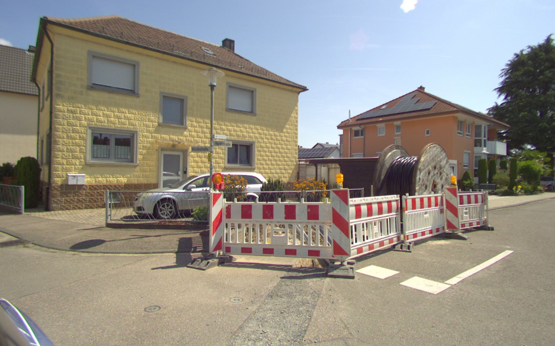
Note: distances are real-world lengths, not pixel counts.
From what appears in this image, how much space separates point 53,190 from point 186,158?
207 inches

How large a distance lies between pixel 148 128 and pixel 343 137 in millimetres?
26170

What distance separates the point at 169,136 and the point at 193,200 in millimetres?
5216

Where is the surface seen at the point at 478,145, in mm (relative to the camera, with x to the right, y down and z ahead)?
(19116, -2587, 30021)

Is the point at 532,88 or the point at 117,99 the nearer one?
the point at 117,99

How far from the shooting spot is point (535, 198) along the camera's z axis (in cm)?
2288

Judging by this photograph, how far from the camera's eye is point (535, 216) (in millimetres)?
12231

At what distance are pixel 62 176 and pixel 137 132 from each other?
3.15 metres

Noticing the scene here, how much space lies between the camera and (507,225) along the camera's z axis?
965 centimetres

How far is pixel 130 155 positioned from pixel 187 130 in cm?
275

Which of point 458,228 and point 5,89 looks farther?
point 5,89

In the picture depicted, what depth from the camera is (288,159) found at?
18.8m

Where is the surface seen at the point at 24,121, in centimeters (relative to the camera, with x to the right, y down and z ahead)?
(-1698, -338, 2090)

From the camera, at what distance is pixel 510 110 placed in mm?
41410

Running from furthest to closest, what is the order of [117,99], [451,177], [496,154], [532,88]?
[532,88]
[496,154]
[117,99]
[451,177]

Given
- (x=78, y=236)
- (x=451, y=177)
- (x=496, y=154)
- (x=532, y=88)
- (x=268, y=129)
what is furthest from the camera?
(x=532, y=88)

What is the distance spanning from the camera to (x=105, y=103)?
1244 centimetres

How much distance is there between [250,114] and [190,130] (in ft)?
12.0

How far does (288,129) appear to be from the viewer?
1879cm

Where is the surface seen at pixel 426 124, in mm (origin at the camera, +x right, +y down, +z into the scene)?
(13615, -4307, 28800)

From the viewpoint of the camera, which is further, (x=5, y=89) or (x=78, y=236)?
(x=5, y=89)

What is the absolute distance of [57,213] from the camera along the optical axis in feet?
36.9

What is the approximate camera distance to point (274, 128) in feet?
59.4
